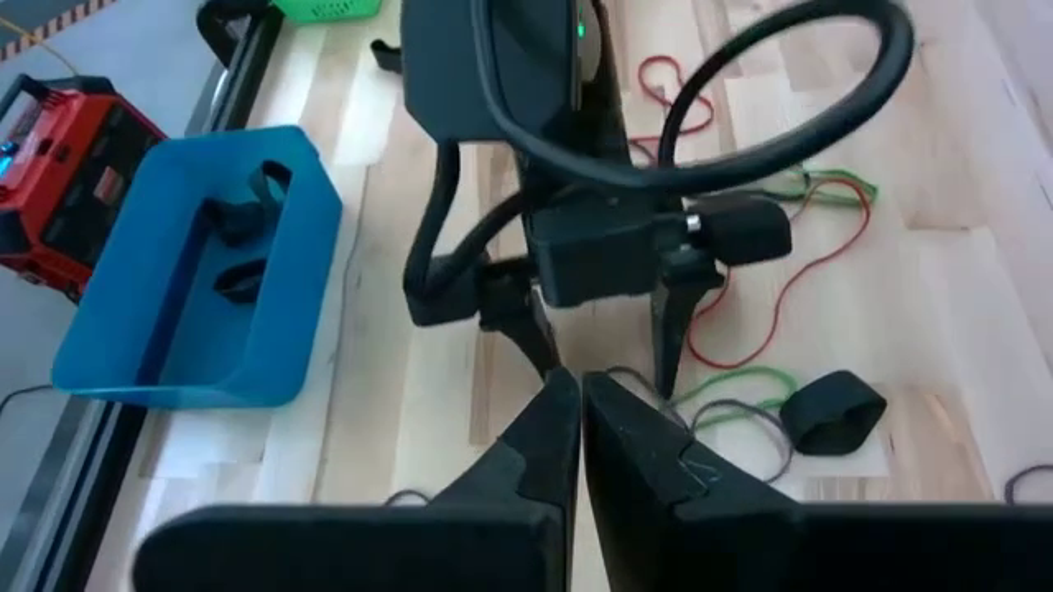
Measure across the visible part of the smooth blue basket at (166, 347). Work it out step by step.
Physical size ≈ 13.8 cm
Edges: (107, 242), (322, 291)
Apparent size = √((322 - 107)² + (291 - 242)²) = 221 px
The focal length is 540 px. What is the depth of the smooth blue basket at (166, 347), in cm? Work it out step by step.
Depth = focal length × physical size / apparent size = 540 × 13.8 / 221 = 33.7 cm
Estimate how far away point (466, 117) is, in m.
0.174
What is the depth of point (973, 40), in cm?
36.5
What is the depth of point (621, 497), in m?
0.074
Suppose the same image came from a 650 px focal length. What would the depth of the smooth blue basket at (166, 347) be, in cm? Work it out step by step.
Depth = focal length × physical size / apparent size = 650 × 13.8 / 221 = 40.6 cm
